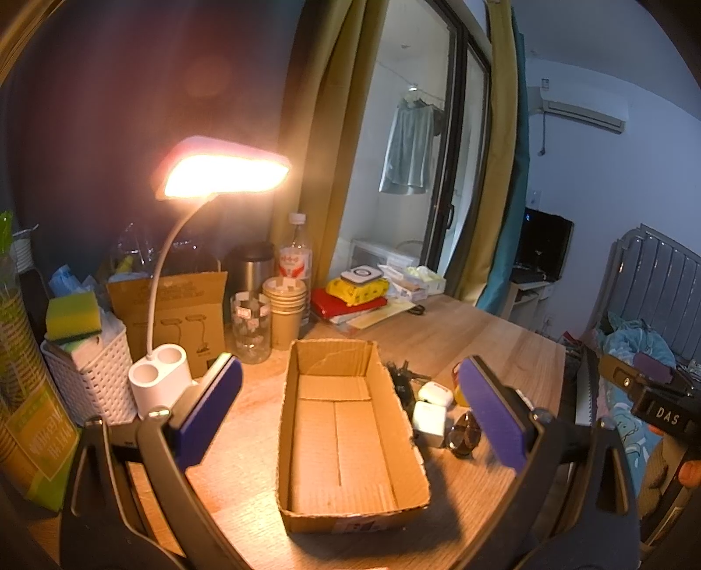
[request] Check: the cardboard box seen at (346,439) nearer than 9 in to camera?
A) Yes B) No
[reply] B
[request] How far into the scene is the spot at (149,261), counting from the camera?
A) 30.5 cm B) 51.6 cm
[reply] A
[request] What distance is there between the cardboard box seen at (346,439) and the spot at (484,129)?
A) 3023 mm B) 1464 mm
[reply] B
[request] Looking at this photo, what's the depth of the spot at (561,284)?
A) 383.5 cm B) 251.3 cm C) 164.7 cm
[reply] C
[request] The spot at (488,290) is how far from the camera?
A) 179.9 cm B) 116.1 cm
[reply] B
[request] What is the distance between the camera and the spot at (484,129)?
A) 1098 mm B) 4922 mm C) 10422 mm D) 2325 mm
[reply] A
